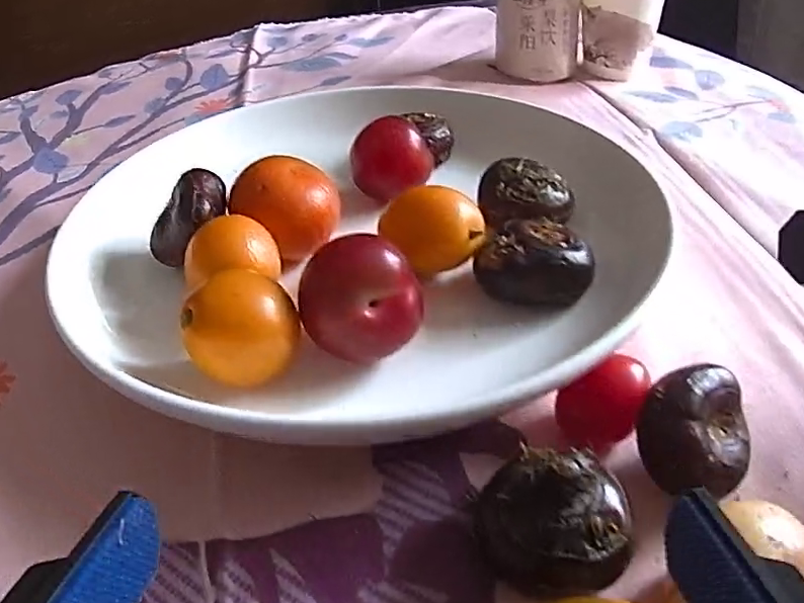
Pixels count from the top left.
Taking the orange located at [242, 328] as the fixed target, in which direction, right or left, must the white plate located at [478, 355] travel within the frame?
left
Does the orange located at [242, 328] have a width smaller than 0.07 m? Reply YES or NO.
YES
